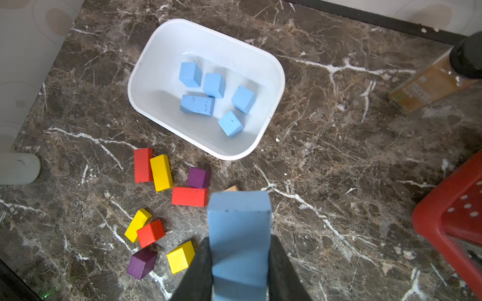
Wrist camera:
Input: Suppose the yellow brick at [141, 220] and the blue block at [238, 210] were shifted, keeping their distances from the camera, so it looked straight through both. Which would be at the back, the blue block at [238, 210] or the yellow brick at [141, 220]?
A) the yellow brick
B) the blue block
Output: A
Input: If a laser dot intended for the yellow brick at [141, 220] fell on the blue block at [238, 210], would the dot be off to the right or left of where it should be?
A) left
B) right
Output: B
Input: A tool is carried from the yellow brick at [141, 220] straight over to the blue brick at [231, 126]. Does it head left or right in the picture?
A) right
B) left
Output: A
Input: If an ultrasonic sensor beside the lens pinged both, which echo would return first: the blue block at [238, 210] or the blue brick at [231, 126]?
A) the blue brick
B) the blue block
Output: B
